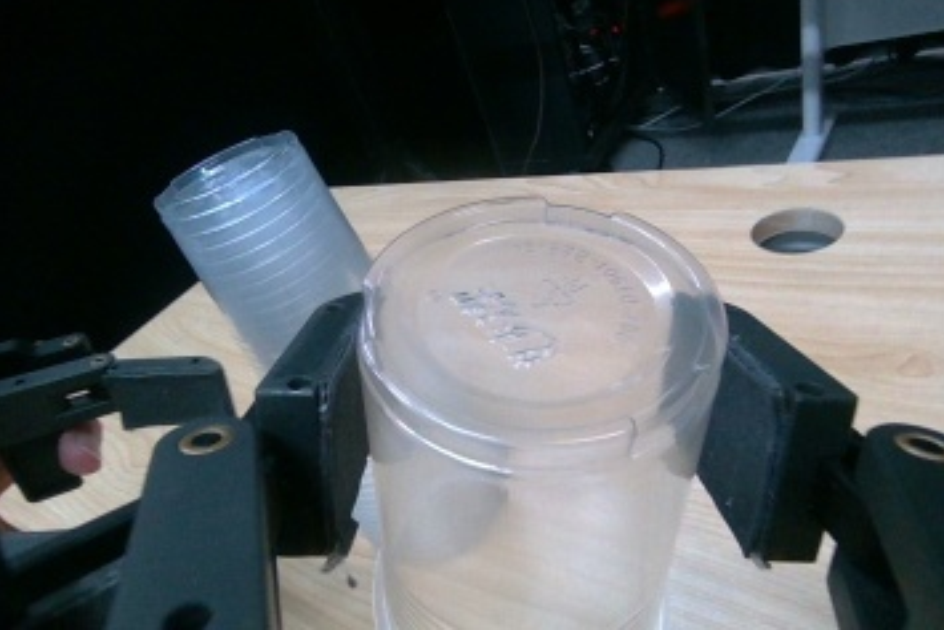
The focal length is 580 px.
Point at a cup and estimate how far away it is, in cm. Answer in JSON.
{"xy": [543, 330], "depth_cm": 8.2}
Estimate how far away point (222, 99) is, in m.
1.21
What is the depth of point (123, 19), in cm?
103.0
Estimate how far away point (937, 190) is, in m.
0.34
